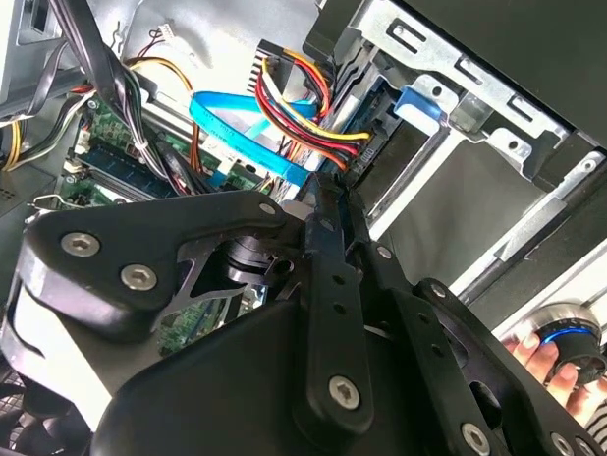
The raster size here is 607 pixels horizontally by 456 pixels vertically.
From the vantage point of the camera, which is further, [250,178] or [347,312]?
[250,178]

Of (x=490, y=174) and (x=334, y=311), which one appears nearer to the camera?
(x=334, y=311)

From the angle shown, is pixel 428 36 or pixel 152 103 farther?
pixel 152 103

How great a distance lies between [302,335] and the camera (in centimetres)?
7.5

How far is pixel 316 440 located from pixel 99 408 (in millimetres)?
34

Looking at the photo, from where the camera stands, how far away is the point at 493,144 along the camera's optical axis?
0.14 m

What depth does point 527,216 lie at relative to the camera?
0.482 ft

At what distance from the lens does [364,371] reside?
2.73 inches

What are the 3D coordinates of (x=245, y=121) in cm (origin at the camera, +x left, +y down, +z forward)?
(4.5, -8.3, 30.2)

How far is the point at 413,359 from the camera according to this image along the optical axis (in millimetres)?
80

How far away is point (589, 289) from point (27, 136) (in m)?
0.52

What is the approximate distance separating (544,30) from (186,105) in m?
0.25

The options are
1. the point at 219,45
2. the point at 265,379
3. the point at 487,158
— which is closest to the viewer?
the point at 265,379

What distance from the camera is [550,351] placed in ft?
1.17

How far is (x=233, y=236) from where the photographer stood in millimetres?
100

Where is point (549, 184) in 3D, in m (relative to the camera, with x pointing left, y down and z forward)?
(-0.087, -0.015, 0.136)

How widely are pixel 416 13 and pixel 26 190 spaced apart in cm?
32.3

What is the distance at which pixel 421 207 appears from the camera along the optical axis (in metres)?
0.28

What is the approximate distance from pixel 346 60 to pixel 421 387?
0.21m

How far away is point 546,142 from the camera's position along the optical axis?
13.5 centimetres

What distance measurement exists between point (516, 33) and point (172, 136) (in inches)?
10.22

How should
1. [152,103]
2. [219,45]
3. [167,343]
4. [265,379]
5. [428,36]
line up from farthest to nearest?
[167,343], [152,103], [219,45], [428,36], [265,379]

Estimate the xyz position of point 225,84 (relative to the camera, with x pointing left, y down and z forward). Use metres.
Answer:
(0.059, -0.108, 0.291)
